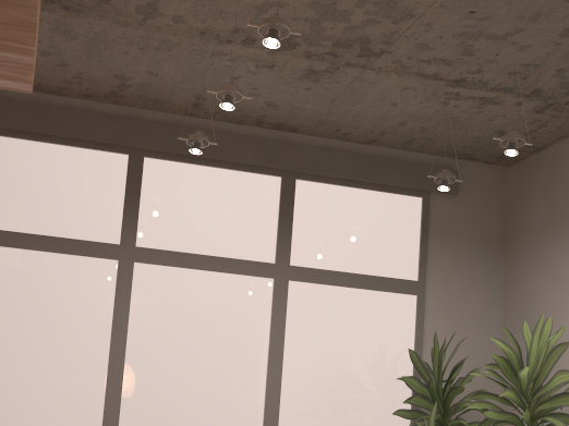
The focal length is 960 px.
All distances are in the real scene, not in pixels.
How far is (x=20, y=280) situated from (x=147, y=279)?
78 cm

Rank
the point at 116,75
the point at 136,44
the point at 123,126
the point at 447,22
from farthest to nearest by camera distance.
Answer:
the point at 123,126, the point at 116,75, the point at 136,44, the point at 447,22

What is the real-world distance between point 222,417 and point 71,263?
4.46ft

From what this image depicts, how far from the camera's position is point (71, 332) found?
19.3ft

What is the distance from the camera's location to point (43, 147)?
6068mm

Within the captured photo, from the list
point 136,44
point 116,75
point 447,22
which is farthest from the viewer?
point 116,75

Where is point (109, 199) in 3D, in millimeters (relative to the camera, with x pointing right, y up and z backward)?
(-1108, 80, -6111)

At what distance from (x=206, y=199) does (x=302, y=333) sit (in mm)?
1077

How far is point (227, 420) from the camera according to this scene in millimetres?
6027

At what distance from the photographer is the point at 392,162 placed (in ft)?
21.9

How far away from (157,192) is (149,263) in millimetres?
465

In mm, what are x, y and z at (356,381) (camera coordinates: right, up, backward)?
(480, -1120, -6313)

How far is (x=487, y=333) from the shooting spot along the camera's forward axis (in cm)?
665

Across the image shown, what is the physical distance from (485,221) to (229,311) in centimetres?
197

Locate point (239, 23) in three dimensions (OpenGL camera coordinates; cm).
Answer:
(-22, 93, -484)

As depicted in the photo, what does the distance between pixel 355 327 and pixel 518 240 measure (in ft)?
4.28

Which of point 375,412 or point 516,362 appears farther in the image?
point 375,412

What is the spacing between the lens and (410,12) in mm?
4677

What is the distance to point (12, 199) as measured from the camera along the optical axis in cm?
595

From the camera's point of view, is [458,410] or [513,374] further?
[458,410]

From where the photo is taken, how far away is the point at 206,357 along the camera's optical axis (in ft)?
19.9

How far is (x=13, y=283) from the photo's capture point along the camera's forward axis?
19.2ft

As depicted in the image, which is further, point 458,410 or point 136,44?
point 458,410
